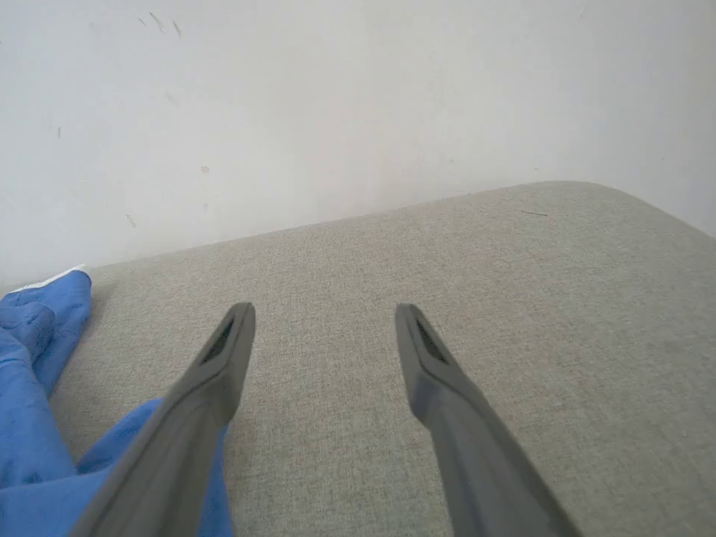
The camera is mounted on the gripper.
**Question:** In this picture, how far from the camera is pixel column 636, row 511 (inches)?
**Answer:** about 5.5 inches

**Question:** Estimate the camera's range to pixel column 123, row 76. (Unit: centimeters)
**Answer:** about 38.5 centimeters

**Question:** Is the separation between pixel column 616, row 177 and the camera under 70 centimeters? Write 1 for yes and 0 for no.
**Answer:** 1

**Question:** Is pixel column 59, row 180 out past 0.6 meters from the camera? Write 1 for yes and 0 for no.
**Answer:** 0

